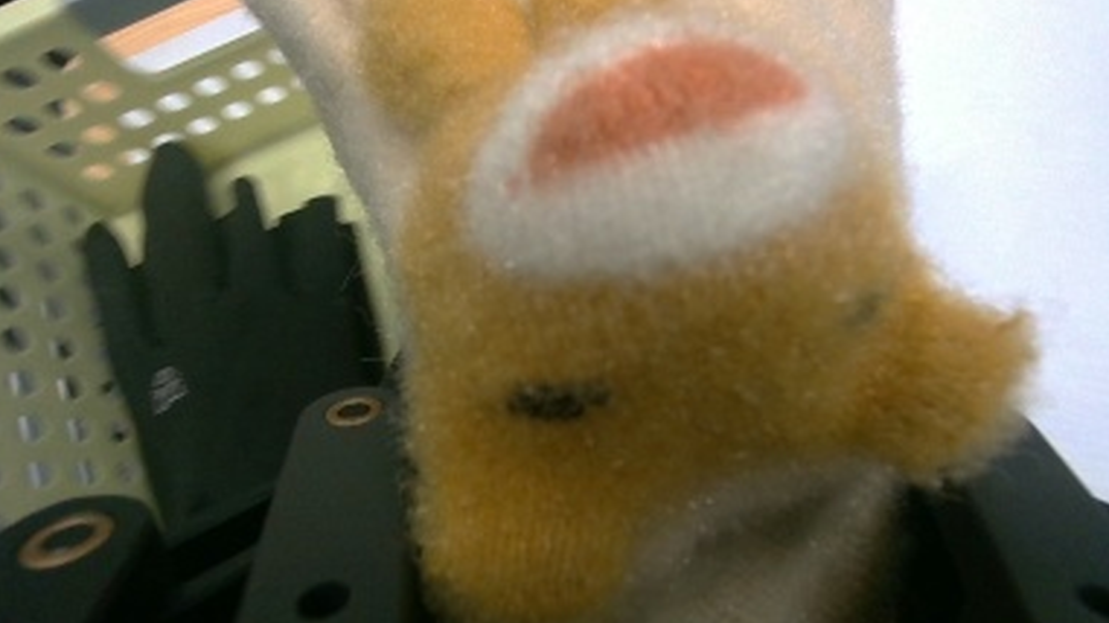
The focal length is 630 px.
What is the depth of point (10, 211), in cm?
21.3
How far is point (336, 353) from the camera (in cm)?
20.7
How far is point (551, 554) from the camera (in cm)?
5.6
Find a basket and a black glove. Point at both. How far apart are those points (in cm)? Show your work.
Basket: at (77, 114), depth ≈ 21.9 cm
Black glove: at (240, 318), depth ≈ 21.3 cm
Gap across the image ≈ 9.4 cm
Depth gap = 21.9 - 21.3 = 0.6 cm
Distance = √(gap across the image² + depth gap²) = √(9.4² + 0.6²) = 9.4 cm
